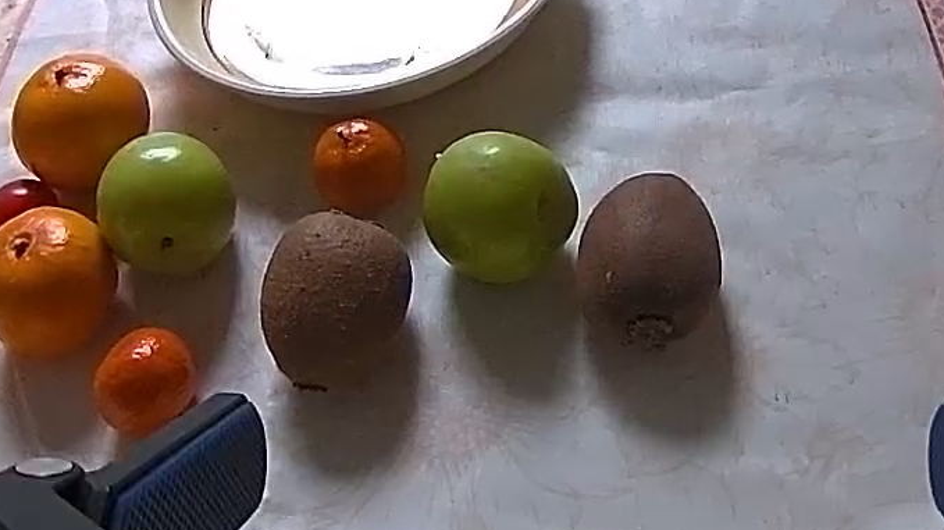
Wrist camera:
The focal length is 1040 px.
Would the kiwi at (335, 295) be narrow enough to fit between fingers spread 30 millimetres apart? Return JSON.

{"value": false}

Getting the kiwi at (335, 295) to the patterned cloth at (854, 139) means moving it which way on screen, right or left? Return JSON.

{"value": "right"}

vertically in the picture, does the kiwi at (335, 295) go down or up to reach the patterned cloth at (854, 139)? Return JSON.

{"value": "up"}

